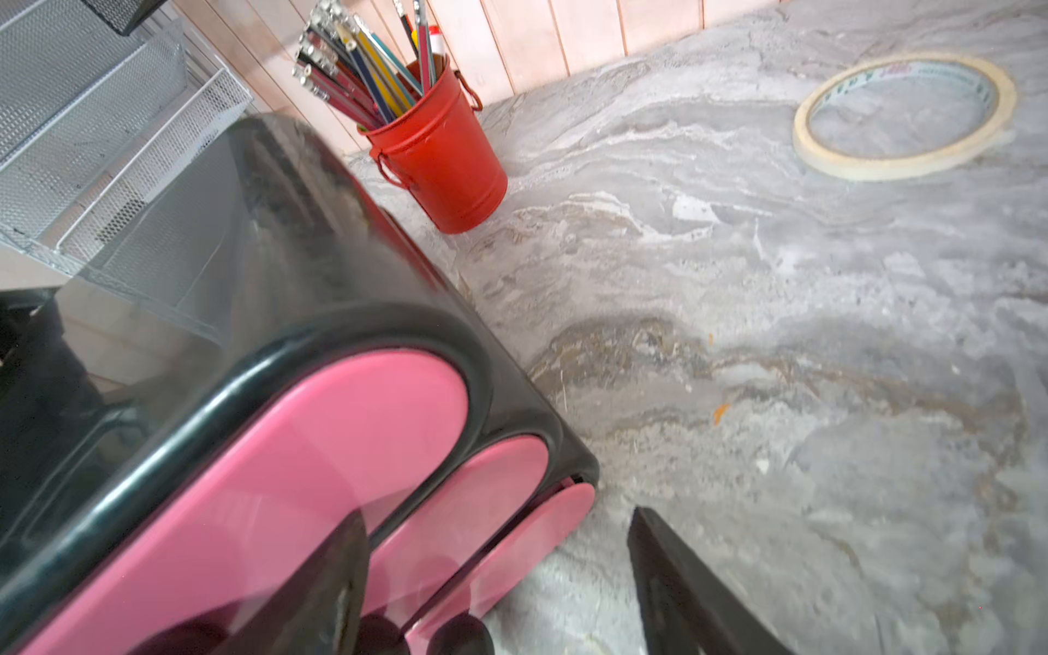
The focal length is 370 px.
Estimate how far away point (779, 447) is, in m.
0.174
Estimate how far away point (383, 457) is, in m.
0.088
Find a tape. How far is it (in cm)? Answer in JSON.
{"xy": [835, 160], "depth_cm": 22.0}
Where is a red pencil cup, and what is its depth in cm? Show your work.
Position in the image: (434, 151)
Endpoints: (409, 109), (492, 212)
Size in pixels = √((492 − 409)² + (212 − 109)²) = 132 px
Physical size ≈ 11.2 cm
Distance = focal length × physical size ÷ size in pixels = 370 × 11.2 ÷ 132 = 31.4 cm
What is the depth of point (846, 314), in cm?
18.7
